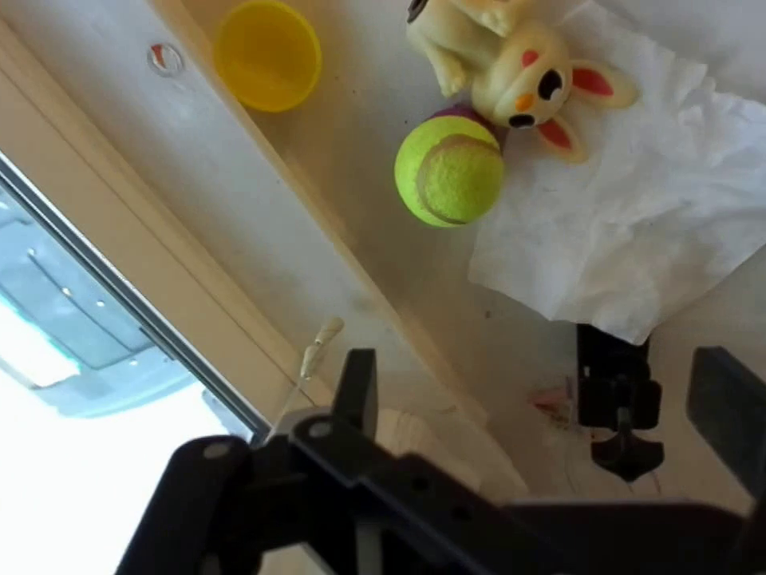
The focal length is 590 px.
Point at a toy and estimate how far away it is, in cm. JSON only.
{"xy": [491, 50], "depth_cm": 30.4}
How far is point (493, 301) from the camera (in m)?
0.45
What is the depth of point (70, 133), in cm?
33.1
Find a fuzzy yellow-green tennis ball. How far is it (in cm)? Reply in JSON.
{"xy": [449, 164], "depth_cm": 31.2}
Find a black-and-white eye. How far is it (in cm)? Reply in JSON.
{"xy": [552, 82], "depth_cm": 31.3}
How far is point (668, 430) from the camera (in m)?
0.50
